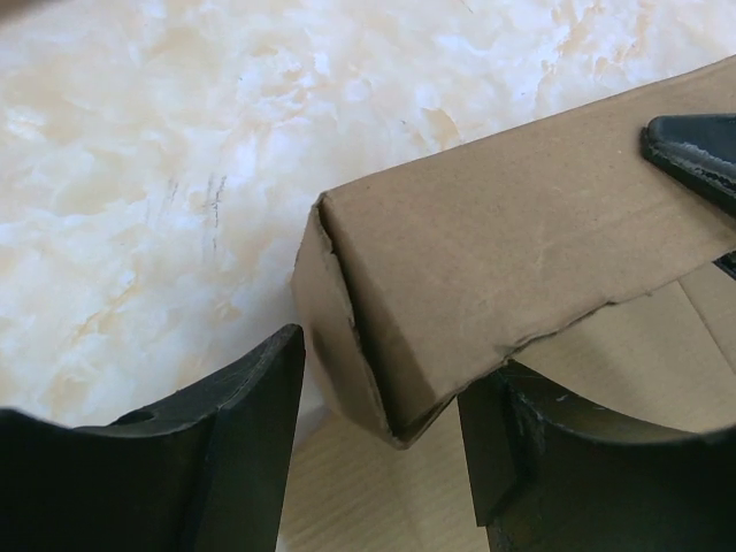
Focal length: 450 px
> Hey, is the cardboard located at (449,259) within 3.2 cm of your fingertips right now? Format: JSON
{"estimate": false}
